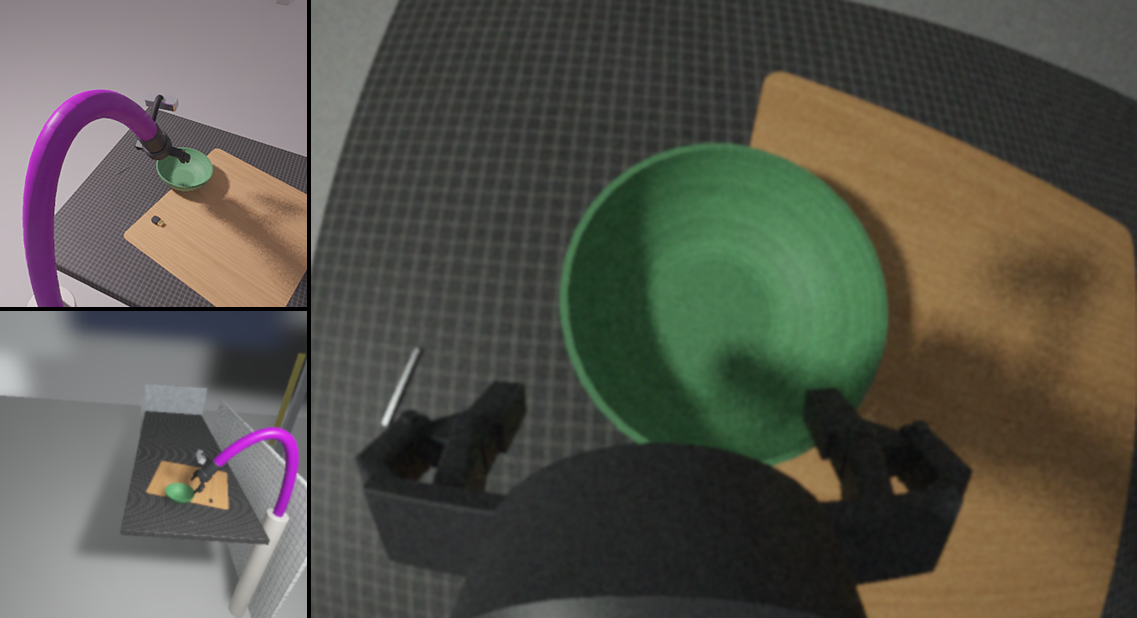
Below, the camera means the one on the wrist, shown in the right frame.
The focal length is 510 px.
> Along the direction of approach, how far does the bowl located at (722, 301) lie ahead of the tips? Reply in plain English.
Estimated 114 millimeters.
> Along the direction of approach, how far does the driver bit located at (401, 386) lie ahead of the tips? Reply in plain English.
Estimated 74 millimeters.
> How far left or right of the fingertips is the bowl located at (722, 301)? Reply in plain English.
Close to 27 millimeters right.
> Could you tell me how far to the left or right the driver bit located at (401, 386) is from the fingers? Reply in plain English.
Roughly 128 millimeters left.
